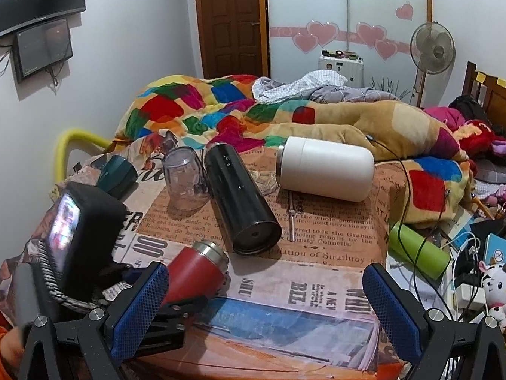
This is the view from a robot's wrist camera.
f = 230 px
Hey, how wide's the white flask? 7.9 centimeters.
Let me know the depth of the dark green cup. 37.2 centimeters.
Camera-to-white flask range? 30.9 centimeters.
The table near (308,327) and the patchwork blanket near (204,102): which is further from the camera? The patchwork blanket.
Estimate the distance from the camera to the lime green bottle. 38.0 centimeters.
